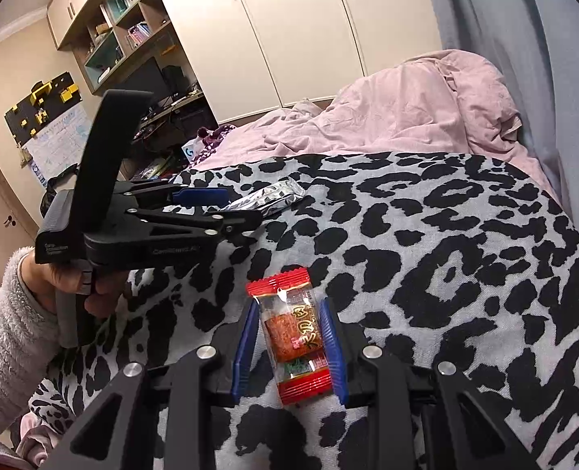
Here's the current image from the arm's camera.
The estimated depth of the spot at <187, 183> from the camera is 0.330 m.
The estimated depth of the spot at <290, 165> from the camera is 0.276 m.
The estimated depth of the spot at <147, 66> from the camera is 1.318 m.
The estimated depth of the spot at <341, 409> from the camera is 0.097 m.
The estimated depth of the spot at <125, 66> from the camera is 1.477 m.
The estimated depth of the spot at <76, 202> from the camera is 0.099 m.
